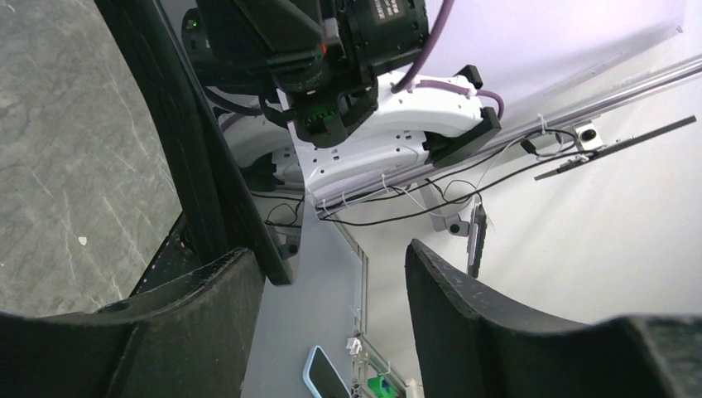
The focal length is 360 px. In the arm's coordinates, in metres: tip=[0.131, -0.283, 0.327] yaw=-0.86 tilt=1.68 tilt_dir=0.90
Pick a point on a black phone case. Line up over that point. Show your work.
Black phone case: at (199, 158)
Spot straight below the gripper: left of the picture
Error right in the picture ~ -0.063 m (as if seen from straight overhead; perspective puts the point's pixel right of the landing spot)
Error up in the picture ~ -0.016 m
Picture right, in the arm's axes = (cos(yaw), sin(yaw)) = (cos(-0.86), sin(-0.86)) = (0.652, -0.758)
Picture up, in the arm's axes = (-sin(yaw), cos(yaw)) = (0.758, 0.652)
Move = error right * picture right + error up * picture up = -0.063 * (0.652, -0.758) + (-0.016) * (0.758, 0.652) = (-0.053, 0.037) m
Goal = tip + move = (0.131, -0.283) + (-0.053, 0.037) = (0.078, -0.246) m
Distance to move = sqrt((-0.053)**2 + 0.037**2) = 0.065 m
Lined up already (within 0.02 m)? 0.065 >= 0.02, so no
